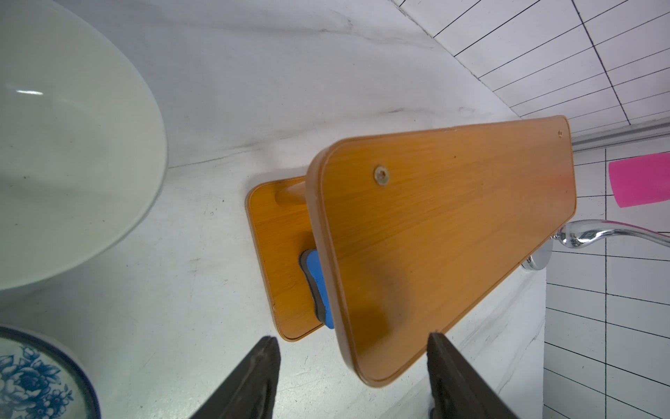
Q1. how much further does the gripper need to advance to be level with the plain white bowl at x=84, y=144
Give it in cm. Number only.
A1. 8.6

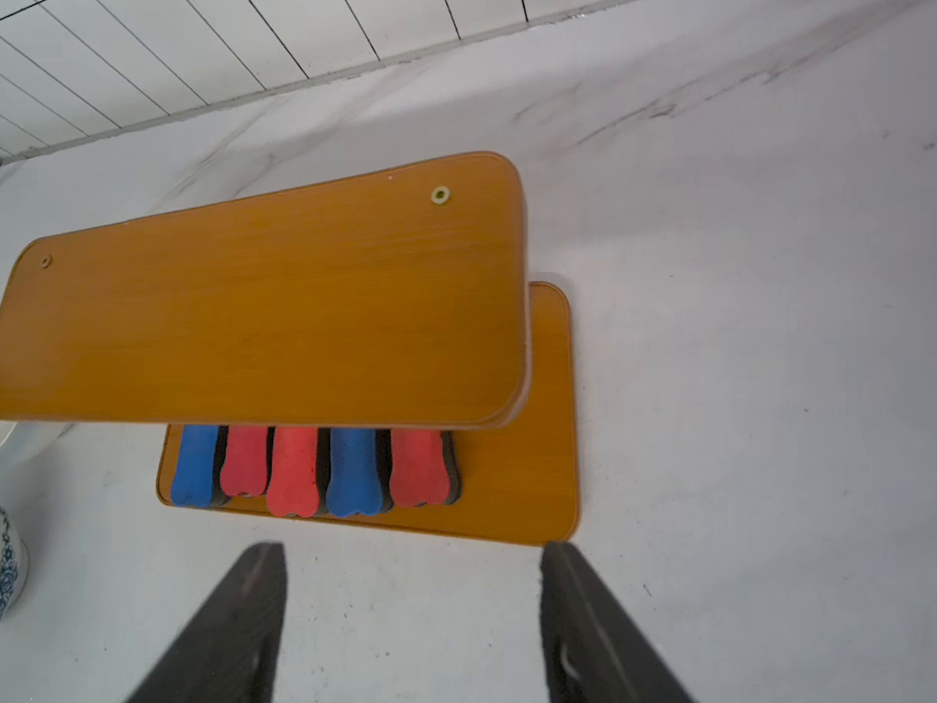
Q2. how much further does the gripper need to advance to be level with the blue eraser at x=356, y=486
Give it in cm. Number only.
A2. 15.0

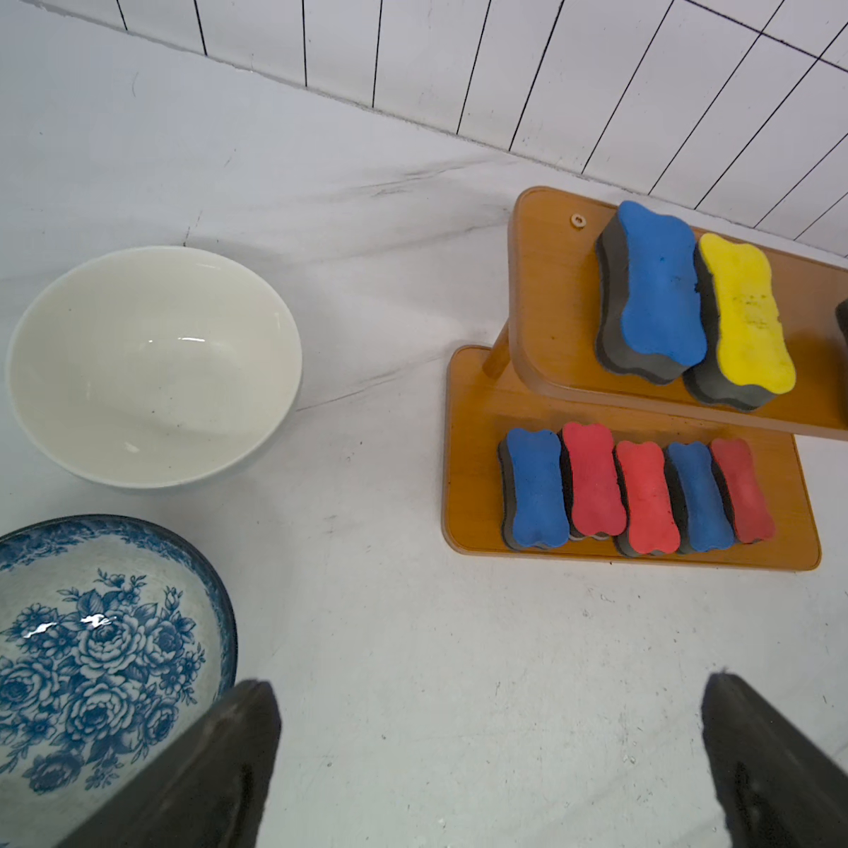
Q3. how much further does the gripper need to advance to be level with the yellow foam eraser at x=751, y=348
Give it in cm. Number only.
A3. 11.8

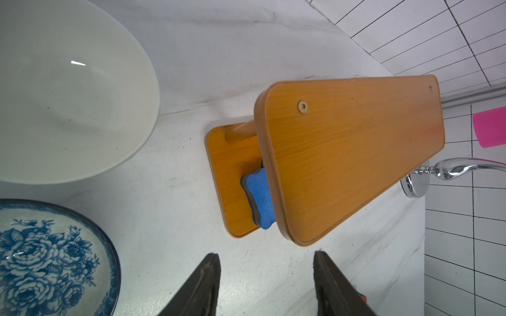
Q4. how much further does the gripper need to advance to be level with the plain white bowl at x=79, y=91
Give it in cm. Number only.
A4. 10.8

